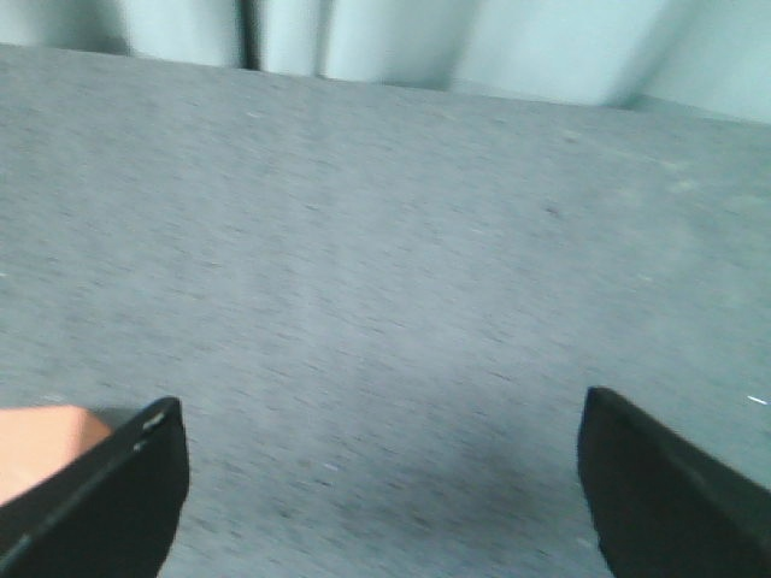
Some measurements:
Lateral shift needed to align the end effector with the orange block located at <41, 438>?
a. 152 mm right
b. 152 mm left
b
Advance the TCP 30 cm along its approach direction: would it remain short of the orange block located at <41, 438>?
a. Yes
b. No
b
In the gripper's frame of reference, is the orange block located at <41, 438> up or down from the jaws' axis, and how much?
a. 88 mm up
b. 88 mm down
b
